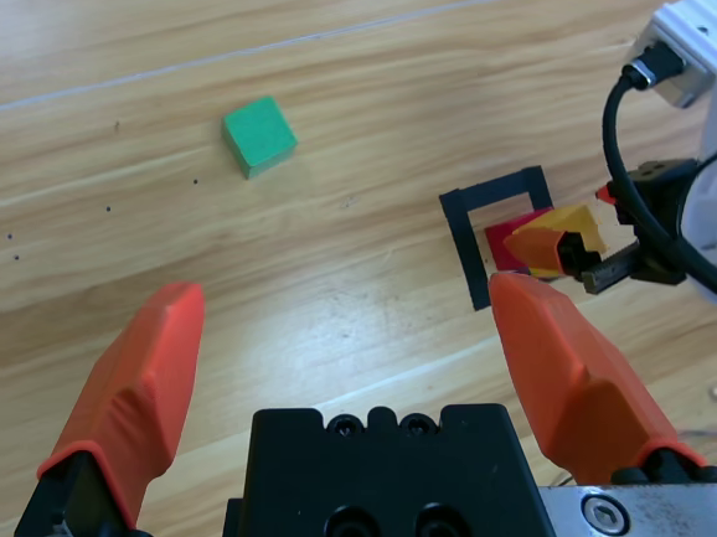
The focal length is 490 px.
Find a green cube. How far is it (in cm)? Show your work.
Location: (258, 133)
Edges: (232, 150), (285, 122)
Apparent size = √((285 − 232)² + (150 − 122)²) = 60 px
Real size ≈ 4.4 cm
Distance from the camera = focal length × real size ÷ apparent size = 490 × 4.4 ÷ 60 = 35.9 cm
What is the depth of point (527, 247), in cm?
35.9
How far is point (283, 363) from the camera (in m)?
0.381
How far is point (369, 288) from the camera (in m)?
0.397
